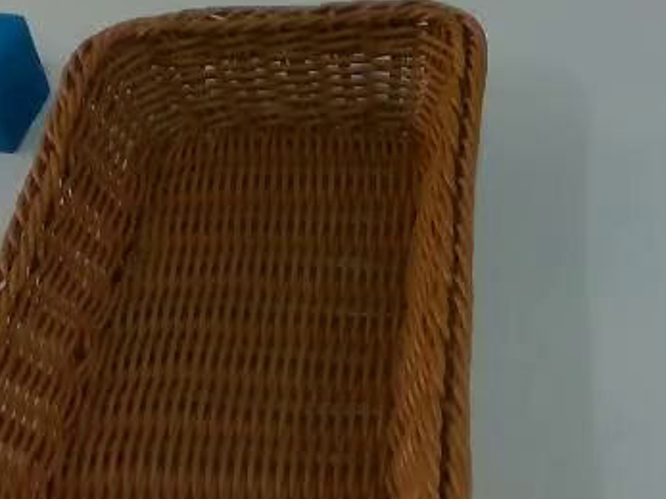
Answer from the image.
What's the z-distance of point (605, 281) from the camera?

~50.0cm

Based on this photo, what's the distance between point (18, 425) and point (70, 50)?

~27.4cm

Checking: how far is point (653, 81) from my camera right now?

~58.6cm

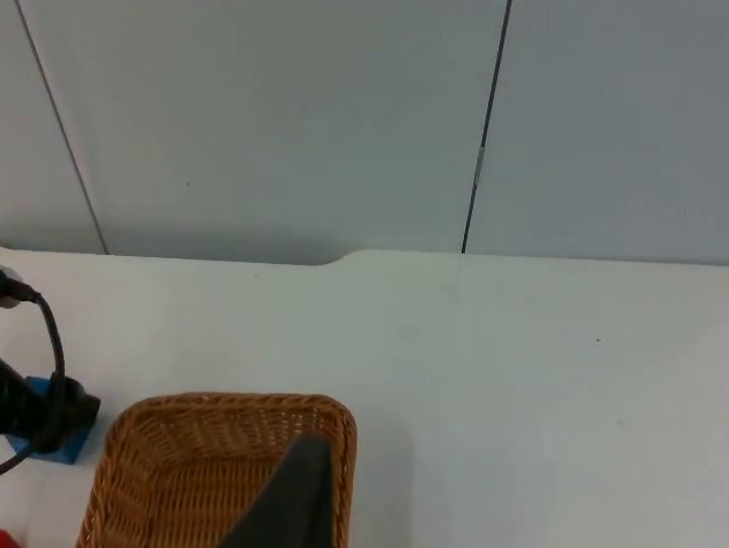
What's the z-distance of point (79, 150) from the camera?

~68.1cm

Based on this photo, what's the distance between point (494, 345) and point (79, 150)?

~44.0cm

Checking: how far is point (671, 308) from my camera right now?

~71.6cm

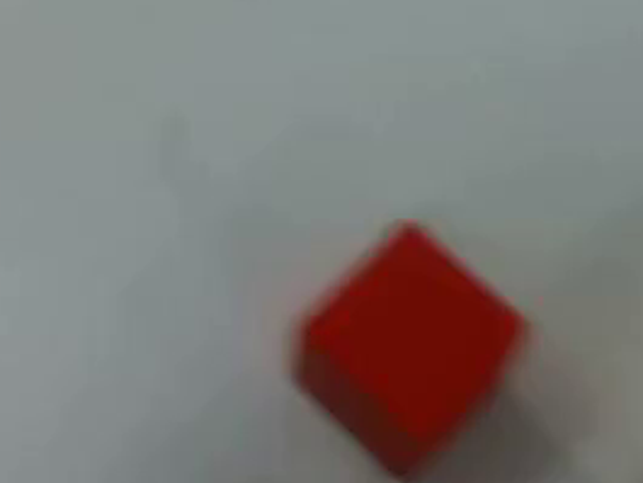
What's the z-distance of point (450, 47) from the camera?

~51.4cm

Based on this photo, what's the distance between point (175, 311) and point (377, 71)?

~11.2cm

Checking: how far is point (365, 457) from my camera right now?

~44.9cm

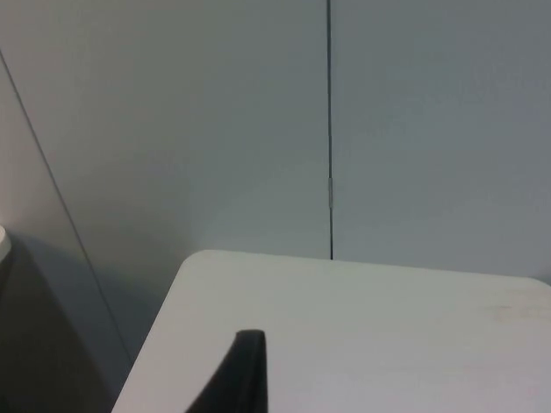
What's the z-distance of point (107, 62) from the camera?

~59.7cm

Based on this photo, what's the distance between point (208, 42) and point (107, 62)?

~12.1cm

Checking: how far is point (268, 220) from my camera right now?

~71.8cm

